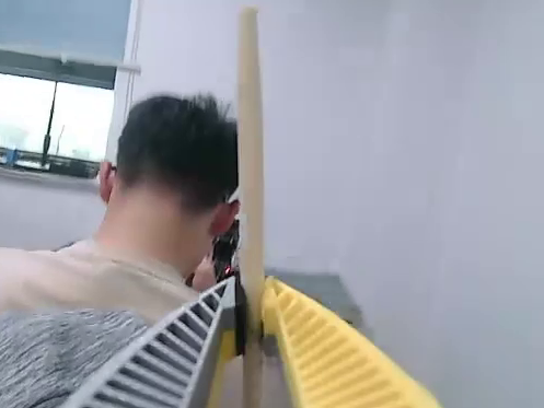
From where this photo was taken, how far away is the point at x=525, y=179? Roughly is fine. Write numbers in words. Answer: one hundred twenty-six centimetres
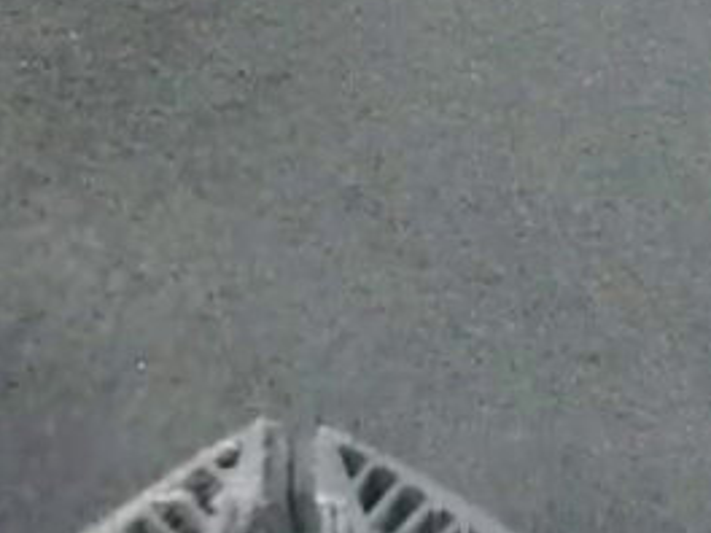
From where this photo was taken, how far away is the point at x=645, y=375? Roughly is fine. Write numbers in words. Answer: twenty centimetres
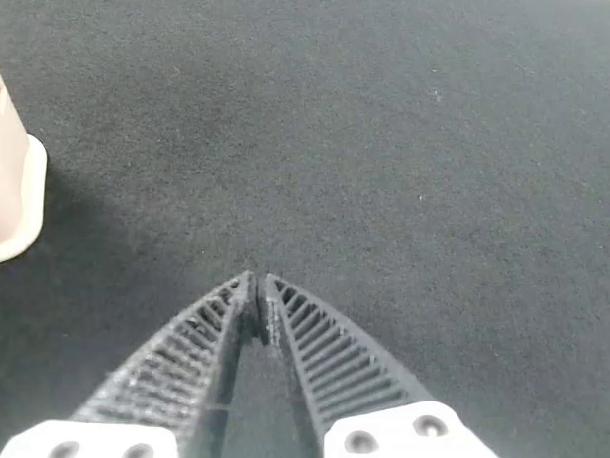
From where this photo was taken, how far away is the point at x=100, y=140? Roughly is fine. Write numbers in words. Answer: twenty-two centimetres
